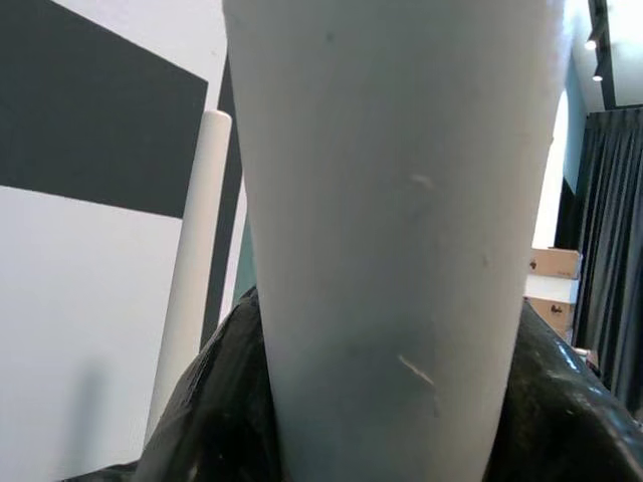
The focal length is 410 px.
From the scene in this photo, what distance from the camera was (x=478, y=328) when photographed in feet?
0.178

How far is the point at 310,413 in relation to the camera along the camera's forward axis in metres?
0.059

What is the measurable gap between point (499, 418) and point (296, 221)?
42 mm

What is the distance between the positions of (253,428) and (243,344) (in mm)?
13

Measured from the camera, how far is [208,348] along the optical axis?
0.066 meters

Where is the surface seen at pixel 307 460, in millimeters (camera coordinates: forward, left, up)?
(63, 3, -34)

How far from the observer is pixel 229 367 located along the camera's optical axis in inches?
2.43

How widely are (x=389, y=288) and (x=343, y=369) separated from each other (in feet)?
0.042

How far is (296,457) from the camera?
63 millimetres

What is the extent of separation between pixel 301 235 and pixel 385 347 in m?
0.018

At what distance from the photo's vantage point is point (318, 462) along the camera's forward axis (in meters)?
0.061

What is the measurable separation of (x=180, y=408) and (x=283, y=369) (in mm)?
16

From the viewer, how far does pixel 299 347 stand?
0.057m

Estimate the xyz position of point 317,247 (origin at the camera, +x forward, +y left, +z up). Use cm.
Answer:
(5.3, 0.1, -0.1)

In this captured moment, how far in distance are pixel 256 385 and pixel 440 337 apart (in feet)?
0.092

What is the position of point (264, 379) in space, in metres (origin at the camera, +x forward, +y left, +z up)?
(0.063, 0.009, -0.022)

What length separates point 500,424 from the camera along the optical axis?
0.060 metres

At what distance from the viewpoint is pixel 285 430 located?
0.063 metres
